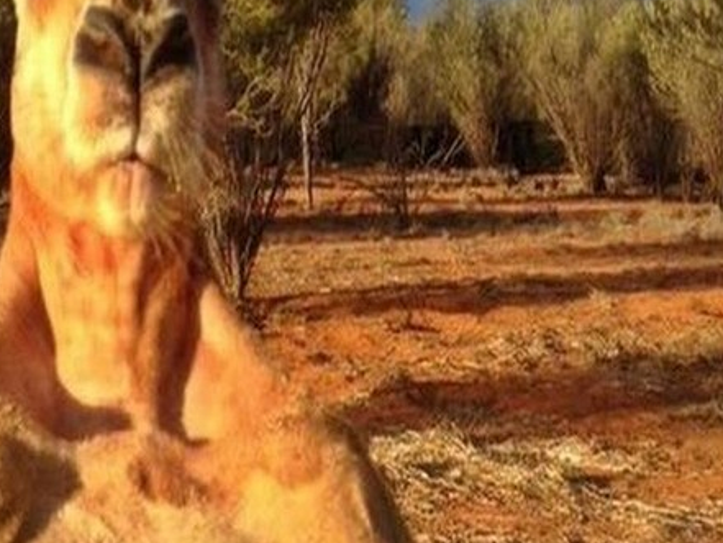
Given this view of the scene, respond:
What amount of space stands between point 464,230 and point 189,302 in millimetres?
27847

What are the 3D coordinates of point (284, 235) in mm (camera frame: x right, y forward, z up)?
(-1184, 28388, 555)

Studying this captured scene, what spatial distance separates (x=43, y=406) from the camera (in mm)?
1928

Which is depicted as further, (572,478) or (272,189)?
(272,189)

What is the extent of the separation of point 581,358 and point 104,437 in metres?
14.0

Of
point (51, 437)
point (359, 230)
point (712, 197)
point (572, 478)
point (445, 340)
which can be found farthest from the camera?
point (712, 197)

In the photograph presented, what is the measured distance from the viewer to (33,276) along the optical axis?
2.03m

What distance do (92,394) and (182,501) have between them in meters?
0.17

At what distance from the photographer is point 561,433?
12535mm

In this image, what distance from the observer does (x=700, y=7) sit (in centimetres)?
2117

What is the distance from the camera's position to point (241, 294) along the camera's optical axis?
17873mm

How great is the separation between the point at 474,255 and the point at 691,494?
1454 centimetres

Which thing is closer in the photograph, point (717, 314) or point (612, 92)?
point (717, 314)

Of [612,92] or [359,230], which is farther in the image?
[612,92]

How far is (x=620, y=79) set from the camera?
40.5 m

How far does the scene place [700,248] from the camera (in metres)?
26.6

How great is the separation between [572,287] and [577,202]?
53.8ft

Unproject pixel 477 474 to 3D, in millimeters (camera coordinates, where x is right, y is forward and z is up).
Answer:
(695, 11048, -1215)

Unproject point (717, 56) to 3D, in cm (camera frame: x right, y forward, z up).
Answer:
(548, 2898, 331)

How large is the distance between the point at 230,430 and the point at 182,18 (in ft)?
1.42

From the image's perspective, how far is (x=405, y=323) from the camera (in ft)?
57.5

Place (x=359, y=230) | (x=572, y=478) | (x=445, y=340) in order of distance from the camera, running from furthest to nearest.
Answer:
1. (x=359, y=230)
2. (x=445, y=340)
3. (x=572, y=478)

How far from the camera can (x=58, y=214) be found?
2.00m
